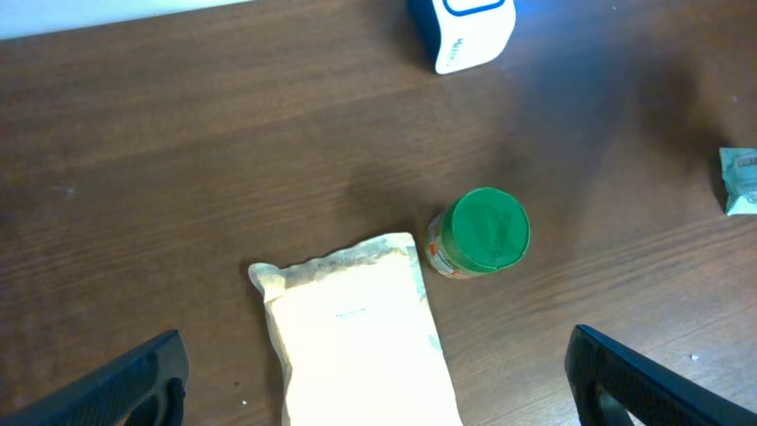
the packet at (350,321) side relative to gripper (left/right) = left
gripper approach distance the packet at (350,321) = 18.1 centimetres
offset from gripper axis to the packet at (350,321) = left by 2.4 centimetres / down by 15.2 centimetres
